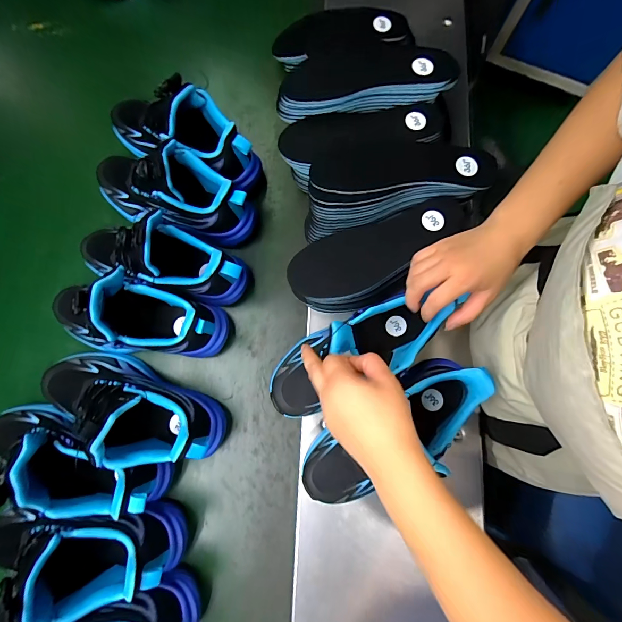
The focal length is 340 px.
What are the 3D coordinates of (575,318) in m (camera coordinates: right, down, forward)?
(0.154, 0.004, 0.199)

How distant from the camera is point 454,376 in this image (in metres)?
0.376

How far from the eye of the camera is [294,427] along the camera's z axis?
0.470 m

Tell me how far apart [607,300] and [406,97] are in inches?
15.35

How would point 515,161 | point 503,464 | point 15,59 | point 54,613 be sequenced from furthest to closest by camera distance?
point 515,161 → point 15,59 → point 503,464 → point 54,613

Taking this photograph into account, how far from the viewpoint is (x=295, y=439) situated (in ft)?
1.544

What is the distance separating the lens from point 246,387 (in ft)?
1.594

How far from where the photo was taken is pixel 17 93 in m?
0.626

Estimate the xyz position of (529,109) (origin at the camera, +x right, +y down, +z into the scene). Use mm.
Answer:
(845, -778, 1310)

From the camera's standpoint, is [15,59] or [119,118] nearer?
[119,118]

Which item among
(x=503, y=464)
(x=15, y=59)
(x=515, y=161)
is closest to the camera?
(x=503, y=464)

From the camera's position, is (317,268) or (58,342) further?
(58,342)

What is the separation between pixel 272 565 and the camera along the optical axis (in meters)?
0.489

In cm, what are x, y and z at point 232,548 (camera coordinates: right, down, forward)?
(-11.0, 33.2, 47.8)

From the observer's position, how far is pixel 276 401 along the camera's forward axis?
0.419 metres

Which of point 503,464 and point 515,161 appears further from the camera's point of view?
point 515,161

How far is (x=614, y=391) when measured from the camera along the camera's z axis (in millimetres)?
183

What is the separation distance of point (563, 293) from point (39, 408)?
0.597 meters

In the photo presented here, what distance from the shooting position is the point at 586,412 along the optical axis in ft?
0.645

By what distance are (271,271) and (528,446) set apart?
39.4 cm

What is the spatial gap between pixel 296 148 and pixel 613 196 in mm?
363

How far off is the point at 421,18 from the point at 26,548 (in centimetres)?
116.8

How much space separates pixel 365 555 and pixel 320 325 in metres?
0.304
